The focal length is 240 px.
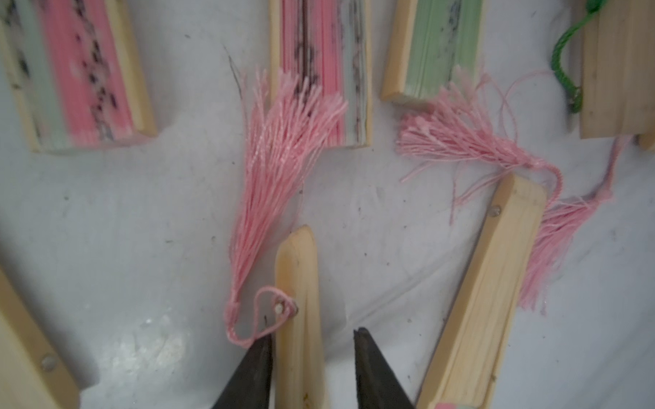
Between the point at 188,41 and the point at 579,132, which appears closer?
the point at 188,41

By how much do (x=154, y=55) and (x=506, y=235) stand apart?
15.4cm

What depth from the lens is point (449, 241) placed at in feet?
0.382

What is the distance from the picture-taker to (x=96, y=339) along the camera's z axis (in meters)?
0.078

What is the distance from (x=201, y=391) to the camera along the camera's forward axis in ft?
0.294

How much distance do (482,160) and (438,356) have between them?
3.42 inches

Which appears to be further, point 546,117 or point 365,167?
point 546,117

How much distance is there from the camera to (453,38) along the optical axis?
3.74 inches

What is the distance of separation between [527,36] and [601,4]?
3.0cm

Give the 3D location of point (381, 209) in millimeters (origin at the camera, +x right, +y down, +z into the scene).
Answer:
(23, 2, 105)

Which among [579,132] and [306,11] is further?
[579,132]

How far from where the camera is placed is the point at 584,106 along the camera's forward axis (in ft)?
0.408

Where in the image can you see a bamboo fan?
[297, 271]

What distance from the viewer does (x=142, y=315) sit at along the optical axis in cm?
8.1

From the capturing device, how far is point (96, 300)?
0.252 feet

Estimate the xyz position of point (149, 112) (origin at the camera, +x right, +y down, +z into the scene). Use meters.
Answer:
(-0.053, -0.026, 0.070)

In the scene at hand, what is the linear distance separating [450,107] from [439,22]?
0.095 feet

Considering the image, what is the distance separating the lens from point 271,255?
0.302ft
